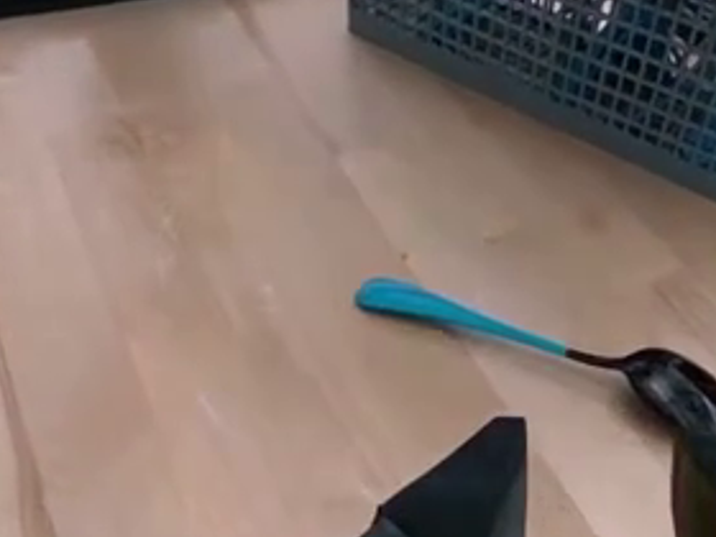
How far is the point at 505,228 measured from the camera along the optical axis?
0.46 meters

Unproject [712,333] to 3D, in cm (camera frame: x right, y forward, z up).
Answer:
(18.2, 40.2, -3.3)

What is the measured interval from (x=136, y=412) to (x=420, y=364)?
0.408 feet

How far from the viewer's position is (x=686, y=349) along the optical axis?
396 mm

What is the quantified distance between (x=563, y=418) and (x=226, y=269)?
0.608ft

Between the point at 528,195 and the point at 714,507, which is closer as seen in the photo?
the point at 714,507

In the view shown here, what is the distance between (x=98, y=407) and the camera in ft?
1.25

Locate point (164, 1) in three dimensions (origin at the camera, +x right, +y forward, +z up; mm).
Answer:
(-129, 623, 185)

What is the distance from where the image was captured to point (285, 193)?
0.48 meters

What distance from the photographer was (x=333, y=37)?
597mm

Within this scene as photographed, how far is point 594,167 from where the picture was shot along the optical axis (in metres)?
0.50

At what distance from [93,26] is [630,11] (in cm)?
35.4

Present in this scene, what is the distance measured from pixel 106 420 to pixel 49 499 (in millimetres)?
39

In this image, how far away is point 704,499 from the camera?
0.08m

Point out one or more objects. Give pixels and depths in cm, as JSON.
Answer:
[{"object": "basket", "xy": [586, 29], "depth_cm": 47.4}]

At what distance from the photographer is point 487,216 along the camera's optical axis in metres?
0.47

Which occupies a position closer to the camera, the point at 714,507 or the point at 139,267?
the point at 714,507

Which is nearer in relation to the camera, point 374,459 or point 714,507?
point 714,507
